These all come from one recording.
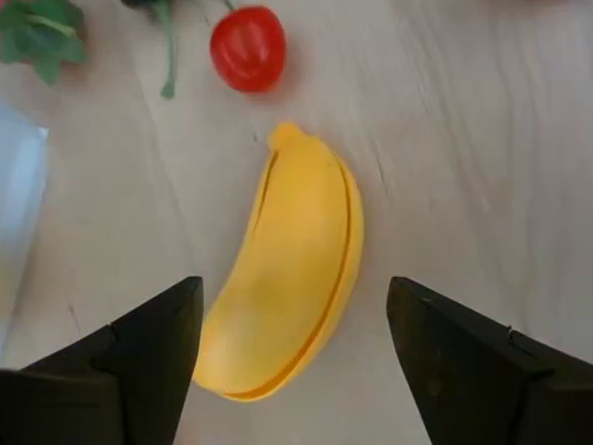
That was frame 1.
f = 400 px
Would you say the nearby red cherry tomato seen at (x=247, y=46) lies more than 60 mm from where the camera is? yes
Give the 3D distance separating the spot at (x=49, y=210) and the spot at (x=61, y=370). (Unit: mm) 130 mm
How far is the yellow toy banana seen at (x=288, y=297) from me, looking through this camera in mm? 107 mm
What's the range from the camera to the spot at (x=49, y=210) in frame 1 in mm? 162 mm
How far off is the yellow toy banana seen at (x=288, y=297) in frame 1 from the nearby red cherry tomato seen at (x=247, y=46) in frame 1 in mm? 74 mm
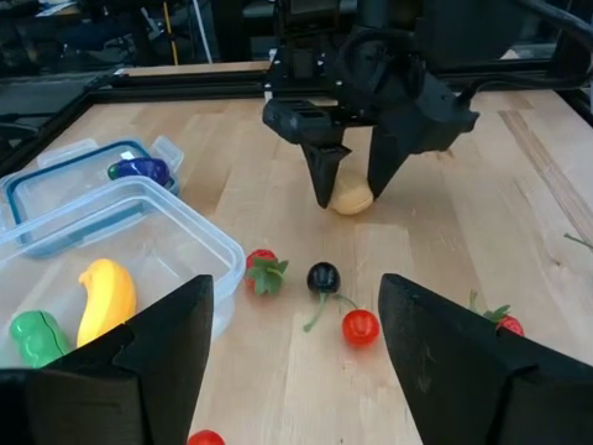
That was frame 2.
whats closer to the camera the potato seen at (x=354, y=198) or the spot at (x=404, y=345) the spot at (x=404, y=345)
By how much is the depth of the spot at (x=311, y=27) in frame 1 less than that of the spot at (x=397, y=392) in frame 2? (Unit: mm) 121 mm
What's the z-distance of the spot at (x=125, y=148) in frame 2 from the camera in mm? 504 mm
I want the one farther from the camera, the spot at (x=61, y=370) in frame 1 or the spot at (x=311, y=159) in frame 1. the spot at (x=311, y=159) in frame 1
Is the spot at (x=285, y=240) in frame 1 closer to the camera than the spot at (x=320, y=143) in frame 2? yes
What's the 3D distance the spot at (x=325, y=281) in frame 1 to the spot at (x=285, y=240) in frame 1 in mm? 15 mm
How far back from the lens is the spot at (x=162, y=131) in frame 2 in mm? 555 mm
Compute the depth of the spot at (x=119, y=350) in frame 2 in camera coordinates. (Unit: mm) 63 mm
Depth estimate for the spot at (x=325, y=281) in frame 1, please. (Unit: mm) 107 mm
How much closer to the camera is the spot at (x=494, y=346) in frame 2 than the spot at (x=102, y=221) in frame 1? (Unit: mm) 86 mm
